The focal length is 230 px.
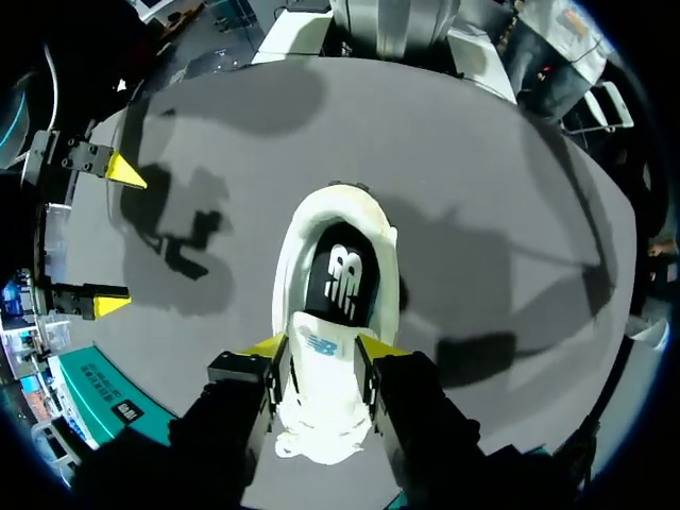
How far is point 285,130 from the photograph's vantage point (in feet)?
0.766

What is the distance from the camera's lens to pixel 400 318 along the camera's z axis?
0.715 ft

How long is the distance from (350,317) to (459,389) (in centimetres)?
18.5

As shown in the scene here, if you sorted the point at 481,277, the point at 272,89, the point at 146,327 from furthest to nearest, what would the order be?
the point at 146,327 → the point at 272,89 → the point at 481,277

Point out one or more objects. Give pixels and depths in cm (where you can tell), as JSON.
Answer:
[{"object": "shoe", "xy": [367, 239]}, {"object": "tongue", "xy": [319, 345], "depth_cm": 13.4}]

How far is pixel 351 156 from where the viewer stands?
8.85 inches

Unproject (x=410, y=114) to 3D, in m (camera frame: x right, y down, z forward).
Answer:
(0.094, -0.164, 0.217)

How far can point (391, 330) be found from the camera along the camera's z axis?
135mm

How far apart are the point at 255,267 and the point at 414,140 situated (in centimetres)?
22.6

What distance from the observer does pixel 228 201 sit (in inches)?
9.48

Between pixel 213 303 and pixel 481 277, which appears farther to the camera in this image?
pixel 213 303

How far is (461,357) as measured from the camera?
0.208 meters

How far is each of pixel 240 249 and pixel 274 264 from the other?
4.5cm

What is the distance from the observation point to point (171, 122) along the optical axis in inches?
10.17

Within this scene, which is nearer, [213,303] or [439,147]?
[439,147]

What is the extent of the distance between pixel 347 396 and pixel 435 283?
14.2 centimetres

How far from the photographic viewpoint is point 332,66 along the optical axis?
0.748ft

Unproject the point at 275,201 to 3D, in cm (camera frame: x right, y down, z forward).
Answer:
(-5.9, -5.6, 23.4)
